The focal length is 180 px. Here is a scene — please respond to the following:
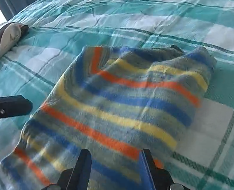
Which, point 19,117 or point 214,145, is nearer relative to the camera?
point 214,145

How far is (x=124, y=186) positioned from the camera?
5.41 inches

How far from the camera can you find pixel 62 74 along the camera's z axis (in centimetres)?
30.3

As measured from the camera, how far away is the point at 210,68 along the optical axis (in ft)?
0.620

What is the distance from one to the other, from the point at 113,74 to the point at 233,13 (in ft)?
0.929

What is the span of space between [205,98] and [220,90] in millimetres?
22

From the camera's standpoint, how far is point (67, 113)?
0.734 ft

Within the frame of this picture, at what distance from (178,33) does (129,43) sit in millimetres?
84

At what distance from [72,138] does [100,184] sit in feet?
0.224

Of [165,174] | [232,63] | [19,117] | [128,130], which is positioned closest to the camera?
[165,174]

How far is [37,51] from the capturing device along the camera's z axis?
41.0 centimetres

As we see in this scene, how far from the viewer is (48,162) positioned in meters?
0.184

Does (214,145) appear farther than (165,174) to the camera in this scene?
Yes

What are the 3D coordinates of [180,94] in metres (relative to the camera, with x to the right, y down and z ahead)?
(0.063, -0.001, 0.173)

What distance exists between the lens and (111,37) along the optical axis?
33.1 cm

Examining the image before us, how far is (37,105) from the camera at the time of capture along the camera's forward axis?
0.884 ft

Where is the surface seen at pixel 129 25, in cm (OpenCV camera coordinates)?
(2.6, -14.2, 34.6)
